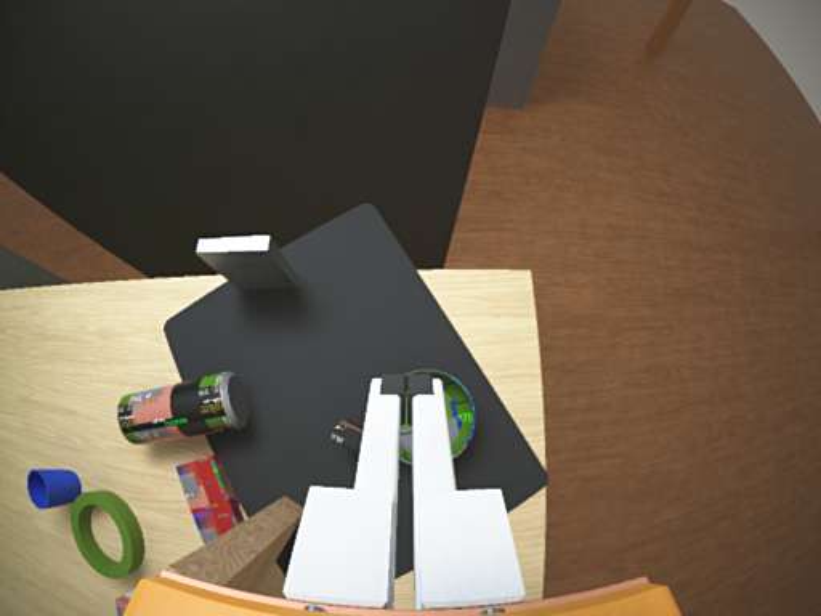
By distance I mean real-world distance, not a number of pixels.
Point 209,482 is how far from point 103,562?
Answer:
about 0.209 metres
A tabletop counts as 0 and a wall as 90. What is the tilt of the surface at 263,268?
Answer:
about 90°
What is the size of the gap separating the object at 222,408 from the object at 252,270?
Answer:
about 0.089 metres
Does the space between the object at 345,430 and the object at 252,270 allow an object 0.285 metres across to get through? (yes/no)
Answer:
no
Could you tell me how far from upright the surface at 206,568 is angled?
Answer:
about 0°
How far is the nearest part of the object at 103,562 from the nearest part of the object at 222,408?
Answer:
about 0.087 metres
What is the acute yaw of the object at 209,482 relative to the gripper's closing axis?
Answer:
about 67°
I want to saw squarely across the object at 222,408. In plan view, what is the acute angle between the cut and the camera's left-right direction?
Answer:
about 72°
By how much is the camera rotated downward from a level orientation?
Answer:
about 74°
